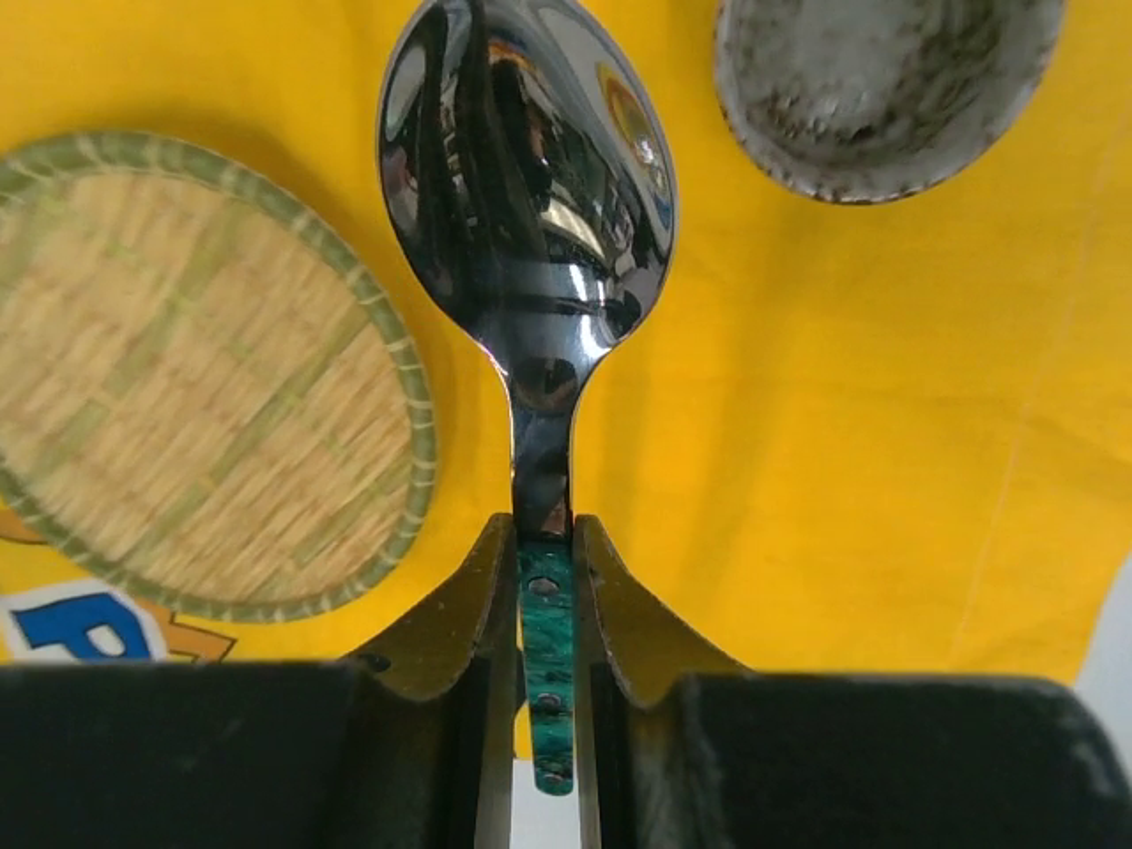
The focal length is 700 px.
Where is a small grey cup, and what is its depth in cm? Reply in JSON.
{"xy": [887, 71], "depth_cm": 18.0}
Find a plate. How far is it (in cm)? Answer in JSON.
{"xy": [195, 372], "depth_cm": 24.2}
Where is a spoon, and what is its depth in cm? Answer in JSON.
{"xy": [527, 177], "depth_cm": 11.1}
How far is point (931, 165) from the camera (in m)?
0.16
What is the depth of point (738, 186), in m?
0.20
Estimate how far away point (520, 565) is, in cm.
13.7
